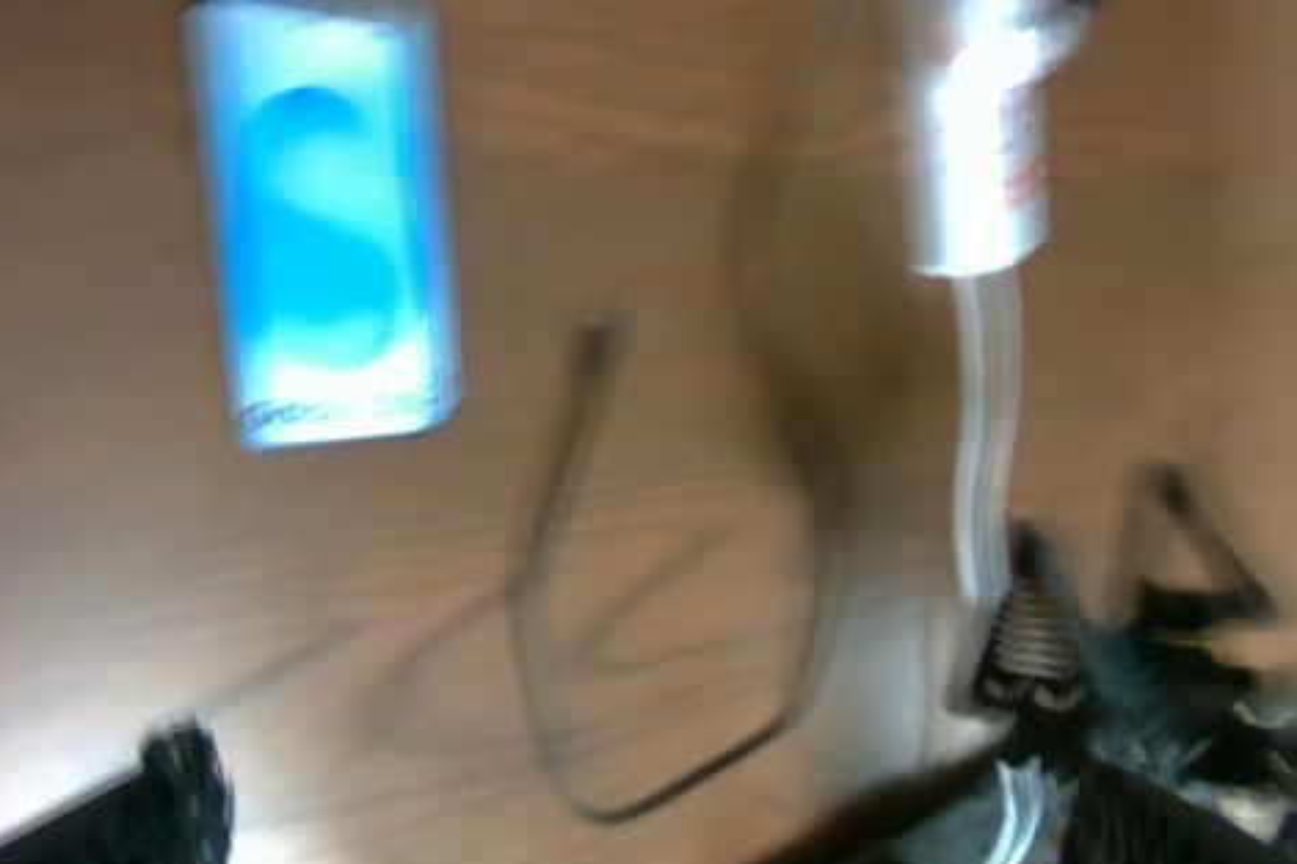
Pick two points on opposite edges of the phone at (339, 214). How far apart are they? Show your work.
Actual span ≈ 8.8 cm
Opposite edges: (214, 227), (445, 204)
Apparent span = sqrt((445 - 214)^2 + (227 - 204)^2) = 232 px
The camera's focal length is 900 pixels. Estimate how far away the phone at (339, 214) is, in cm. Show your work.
Distance = focal length * actual span / apparent span = 900 * 8.8 / 232 = 34.1 cm
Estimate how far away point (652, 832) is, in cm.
44.8
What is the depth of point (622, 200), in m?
0.414
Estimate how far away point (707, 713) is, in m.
0.464
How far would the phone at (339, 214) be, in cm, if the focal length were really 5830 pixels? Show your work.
Distance = focal length * actual span / apparent span = 5830 * 8.8 / 232 = 221.1 cm
